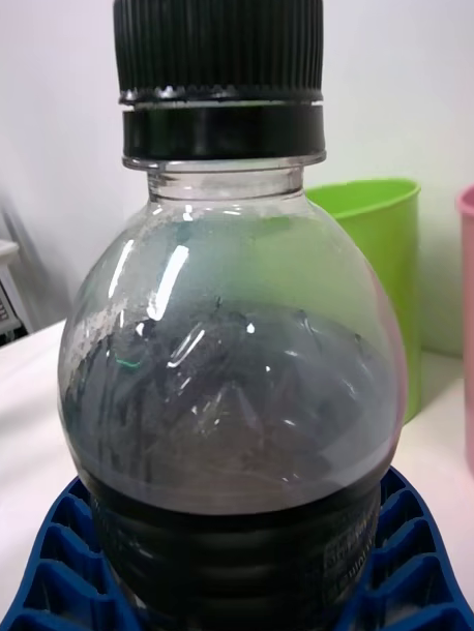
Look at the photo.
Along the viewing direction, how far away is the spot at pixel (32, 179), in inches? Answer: 54.6 inches
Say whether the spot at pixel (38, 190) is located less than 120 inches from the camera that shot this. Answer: yes
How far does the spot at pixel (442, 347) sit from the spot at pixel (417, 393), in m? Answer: 0.120 meters
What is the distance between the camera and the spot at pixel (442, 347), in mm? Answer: 496 millimeters
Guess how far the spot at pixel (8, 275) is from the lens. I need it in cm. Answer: 248.7 centimeters
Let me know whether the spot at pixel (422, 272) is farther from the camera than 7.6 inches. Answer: yes
